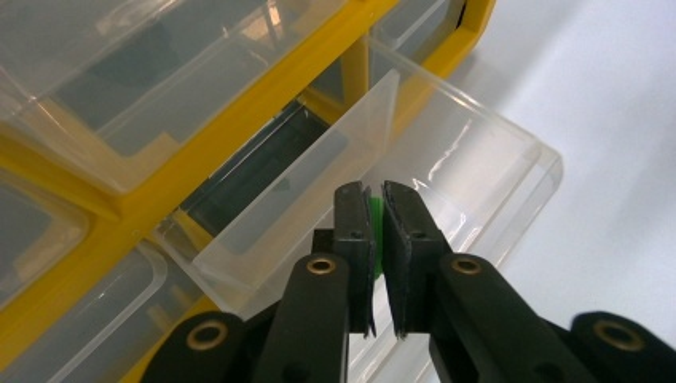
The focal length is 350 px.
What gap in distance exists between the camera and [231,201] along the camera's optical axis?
0.222 metres

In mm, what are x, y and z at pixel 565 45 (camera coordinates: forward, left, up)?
(276, -182, 117)

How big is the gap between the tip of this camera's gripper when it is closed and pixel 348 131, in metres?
0.057

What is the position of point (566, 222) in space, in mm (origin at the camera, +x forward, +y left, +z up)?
(218, -144, -20)

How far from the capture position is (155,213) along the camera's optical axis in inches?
4.44

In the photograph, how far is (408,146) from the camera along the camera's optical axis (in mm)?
248

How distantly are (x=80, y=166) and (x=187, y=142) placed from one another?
0.104ft

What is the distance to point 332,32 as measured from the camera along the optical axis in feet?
0.441

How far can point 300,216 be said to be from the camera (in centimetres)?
20.5

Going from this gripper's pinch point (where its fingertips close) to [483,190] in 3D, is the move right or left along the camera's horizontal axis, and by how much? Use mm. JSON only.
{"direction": "right", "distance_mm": 87}

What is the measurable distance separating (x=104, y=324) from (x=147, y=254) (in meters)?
0.028

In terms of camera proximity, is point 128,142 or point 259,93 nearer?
point 128,142

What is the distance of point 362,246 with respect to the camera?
0.254 ft

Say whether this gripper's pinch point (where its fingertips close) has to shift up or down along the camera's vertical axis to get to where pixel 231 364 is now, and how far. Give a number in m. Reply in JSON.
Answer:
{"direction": "down", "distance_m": 0.018}

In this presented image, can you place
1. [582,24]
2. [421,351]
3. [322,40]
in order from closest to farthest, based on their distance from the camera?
[322,40], [421,351], [582,24]

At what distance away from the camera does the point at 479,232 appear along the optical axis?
0.219m

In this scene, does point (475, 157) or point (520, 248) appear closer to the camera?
point (520, 248)

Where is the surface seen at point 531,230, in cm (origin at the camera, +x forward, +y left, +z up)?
(21.7, -12.2, -2.5)

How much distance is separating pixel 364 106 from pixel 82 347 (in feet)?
0.449

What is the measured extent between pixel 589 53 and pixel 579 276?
0.182 metres

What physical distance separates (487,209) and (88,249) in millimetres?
210

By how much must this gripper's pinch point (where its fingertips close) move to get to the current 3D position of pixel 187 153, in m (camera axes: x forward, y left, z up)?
(0.001, 0.060, 0.020)

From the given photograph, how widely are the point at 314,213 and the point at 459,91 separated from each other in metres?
0.143

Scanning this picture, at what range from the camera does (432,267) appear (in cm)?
7.6

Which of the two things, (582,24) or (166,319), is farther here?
(582,24)

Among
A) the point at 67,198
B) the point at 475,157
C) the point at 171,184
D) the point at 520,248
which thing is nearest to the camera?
the point at 67,198

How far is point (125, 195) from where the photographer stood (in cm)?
10.6
